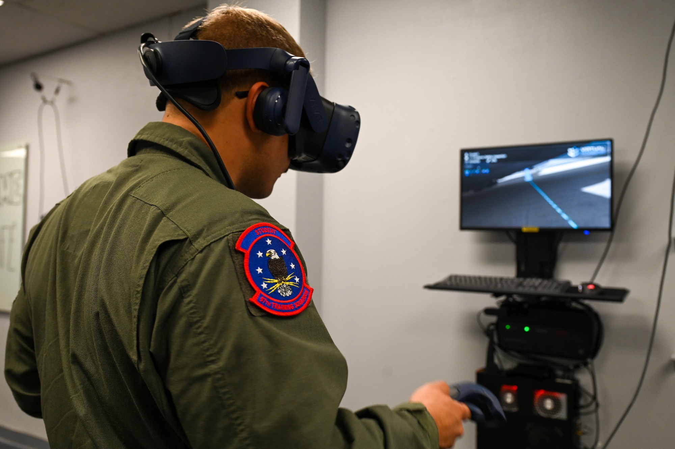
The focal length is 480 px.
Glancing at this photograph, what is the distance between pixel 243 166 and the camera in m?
0.80

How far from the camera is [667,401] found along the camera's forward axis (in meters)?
1.79

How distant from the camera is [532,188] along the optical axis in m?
1.86

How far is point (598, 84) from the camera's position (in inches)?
75.8

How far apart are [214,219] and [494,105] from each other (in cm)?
185

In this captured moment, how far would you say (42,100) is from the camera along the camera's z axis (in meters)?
3.46

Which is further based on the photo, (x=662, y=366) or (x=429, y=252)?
(x=429, y=252)

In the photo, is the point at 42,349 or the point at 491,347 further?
the point at 491,347

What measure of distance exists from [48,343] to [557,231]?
5.61 ft

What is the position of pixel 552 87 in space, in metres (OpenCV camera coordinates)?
(0.90, -0.58, 2.01)

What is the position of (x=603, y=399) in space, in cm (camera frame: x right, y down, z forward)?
(105, 69, 189)

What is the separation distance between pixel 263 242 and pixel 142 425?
278mm

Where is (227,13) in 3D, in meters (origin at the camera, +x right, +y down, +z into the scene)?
(-0.19, -0.37, 0.85)

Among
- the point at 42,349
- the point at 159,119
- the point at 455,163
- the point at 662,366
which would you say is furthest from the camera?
the point at 159,119

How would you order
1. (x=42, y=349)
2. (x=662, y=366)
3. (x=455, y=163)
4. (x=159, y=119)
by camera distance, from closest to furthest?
(x=42, y=349)
(x=662, y=366)
(x=455, y=163)
(x=159, y=119)

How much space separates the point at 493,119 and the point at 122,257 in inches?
74.2

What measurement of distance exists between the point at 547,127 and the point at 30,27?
3121mm

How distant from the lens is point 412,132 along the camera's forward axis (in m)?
2.31

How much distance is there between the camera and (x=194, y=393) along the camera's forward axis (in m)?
0.50

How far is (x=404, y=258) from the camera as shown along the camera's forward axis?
2.30 metres

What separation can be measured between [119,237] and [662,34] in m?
2.09

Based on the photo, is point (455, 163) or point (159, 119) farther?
point (159, 119)

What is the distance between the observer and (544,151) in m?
1.83
